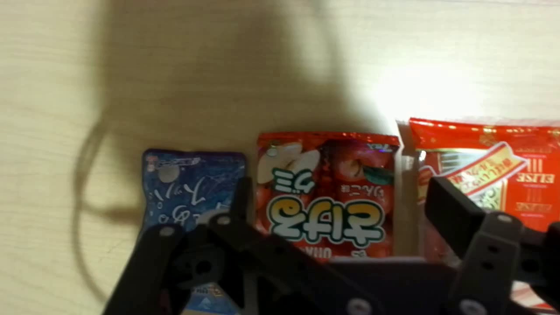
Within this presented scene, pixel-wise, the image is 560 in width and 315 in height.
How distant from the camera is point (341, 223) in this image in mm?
217

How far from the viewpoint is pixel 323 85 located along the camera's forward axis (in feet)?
0.777

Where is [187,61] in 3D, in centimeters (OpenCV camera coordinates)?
(-7.4, -7.6, 25.1)

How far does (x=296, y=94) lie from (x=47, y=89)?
0.206m

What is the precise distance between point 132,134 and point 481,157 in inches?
9.77

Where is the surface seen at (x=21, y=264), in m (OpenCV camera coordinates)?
(-0.216, 0.088, 0.267)

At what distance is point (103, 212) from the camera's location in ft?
0.845

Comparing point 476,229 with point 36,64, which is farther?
point 36,64

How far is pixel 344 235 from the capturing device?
0.217 metres

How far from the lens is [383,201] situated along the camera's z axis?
0.214m

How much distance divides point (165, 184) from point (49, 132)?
0.376ft

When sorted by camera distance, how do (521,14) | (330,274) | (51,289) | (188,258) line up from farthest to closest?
(51,289), (521,14), (188,258), (330,274)

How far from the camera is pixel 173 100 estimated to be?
0.252 meters

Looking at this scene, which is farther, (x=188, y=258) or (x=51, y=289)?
(x=51, y=289)

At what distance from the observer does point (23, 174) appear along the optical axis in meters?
0.267

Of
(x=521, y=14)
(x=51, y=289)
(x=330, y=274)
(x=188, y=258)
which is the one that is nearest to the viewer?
(x=330, y=274)

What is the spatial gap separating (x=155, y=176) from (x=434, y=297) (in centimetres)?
21.1

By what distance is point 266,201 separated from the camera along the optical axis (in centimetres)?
22.8

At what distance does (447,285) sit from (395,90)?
17.1 cm

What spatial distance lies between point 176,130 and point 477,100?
0.724ft

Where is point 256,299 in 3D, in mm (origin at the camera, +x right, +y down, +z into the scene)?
(-8, 44, 100)

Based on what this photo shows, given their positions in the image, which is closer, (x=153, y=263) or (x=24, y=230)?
(x=153, y=263)

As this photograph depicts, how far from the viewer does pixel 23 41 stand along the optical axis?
0.882 feet
